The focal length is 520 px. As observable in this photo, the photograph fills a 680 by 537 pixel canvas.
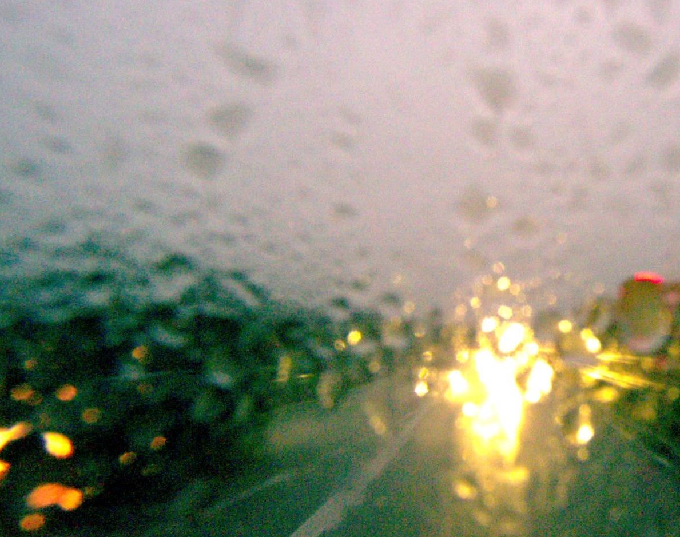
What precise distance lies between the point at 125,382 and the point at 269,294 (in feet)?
188

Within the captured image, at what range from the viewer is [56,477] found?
614cm

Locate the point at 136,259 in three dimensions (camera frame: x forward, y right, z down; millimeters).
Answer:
(72444, -22461, -393)

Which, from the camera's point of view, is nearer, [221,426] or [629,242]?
[221,426]

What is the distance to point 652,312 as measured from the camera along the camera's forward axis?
1679 centimetres

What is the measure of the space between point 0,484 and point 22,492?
25 cm

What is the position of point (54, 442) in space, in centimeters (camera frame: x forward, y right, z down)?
(651, -291, 193)

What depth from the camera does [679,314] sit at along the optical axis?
16.6m

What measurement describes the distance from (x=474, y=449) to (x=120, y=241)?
222 ft

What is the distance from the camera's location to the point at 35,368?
16023 millimetres

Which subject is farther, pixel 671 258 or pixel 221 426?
pixel 671 258

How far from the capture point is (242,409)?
867 cm

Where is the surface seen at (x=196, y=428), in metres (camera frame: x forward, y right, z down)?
(7.73, -1.84, 2.21)

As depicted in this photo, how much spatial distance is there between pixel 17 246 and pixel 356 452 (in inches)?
537

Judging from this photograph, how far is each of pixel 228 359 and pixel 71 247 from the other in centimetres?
5251

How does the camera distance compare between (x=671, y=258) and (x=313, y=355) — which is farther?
(x=313, y=355)

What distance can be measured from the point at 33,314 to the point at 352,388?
1000cm

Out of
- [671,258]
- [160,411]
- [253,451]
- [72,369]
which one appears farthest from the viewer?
[671,258]

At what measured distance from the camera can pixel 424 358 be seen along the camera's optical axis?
146ft

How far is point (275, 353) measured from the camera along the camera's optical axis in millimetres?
26054

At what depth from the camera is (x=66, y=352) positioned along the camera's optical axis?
617 inches

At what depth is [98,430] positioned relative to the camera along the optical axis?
677 cm

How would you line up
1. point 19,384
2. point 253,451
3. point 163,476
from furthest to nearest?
point 19,384, point 253,451, point 163,476
